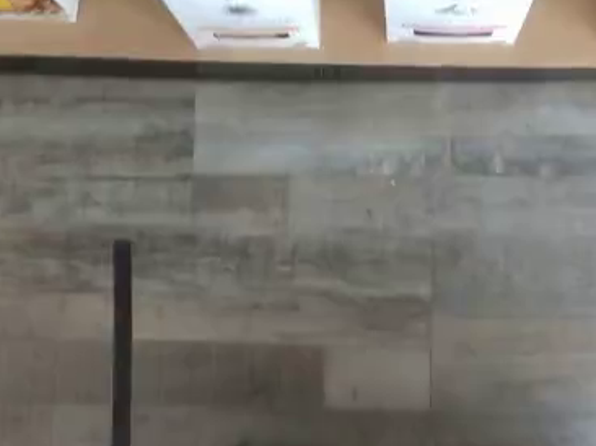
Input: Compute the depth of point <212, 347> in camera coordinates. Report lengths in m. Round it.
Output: 1.00 metres.
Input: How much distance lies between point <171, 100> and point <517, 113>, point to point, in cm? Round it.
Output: 35 centimetres.
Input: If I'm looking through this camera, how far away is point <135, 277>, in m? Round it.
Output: 1.01 metres.
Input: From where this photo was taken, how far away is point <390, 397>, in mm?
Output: 971 millimetres.
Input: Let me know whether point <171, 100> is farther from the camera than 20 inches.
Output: Yes.
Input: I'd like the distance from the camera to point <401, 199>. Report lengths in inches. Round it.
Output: 39 inches.
